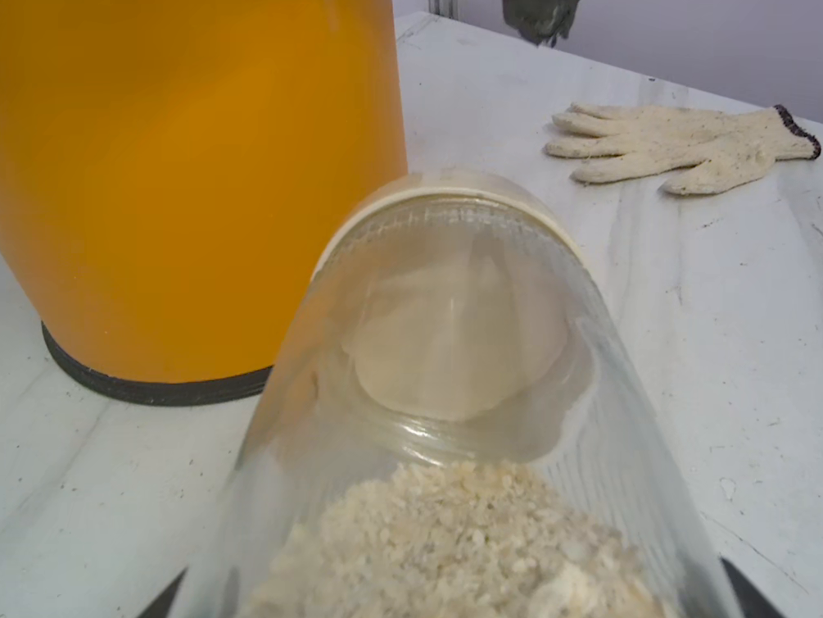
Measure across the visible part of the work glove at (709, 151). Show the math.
True span ≈ 22.8 cm
Opposite edges: (544, 150), (820, 152)
Apparent span = √((820 - 544)² + (152 - 150)²) = 276 px
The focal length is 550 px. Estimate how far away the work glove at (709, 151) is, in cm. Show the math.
Distance from the camera = focal length × true span / apparent span = 550 × 22.8 / 276 = 45.4 cm
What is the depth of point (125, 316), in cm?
25.2
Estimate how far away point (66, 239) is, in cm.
22.7
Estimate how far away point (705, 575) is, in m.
0.106
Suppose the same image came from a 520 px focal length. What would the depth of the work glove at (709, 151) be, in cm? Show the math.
Distance from the camera = focal length × true span / apparent span = 520 × 22.8 / 276 = 43.0 cm
